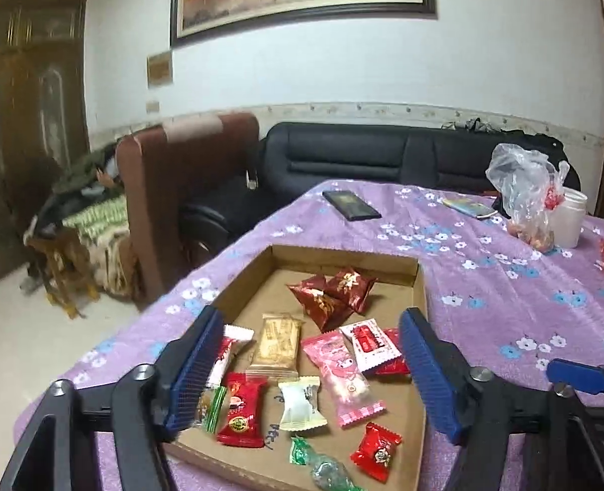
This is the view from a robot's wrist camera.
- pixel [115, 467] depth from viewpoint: 0.157 meters.
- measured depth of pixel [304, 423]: 0.201 meters.
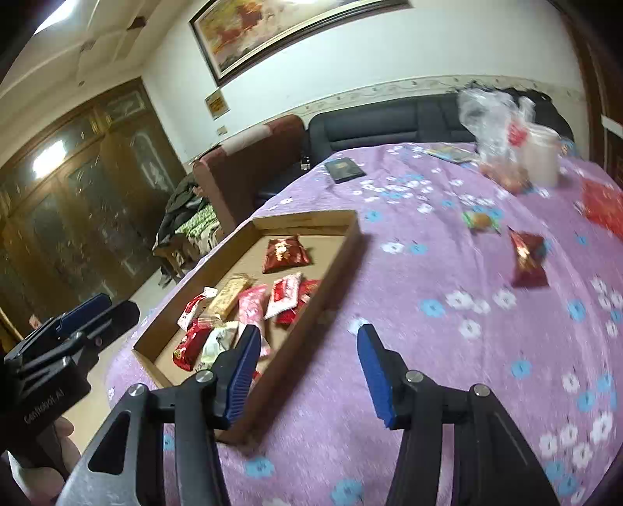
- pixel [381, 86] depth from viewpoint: 1.247 meters.
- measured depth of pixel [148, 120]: 2.226 meters.
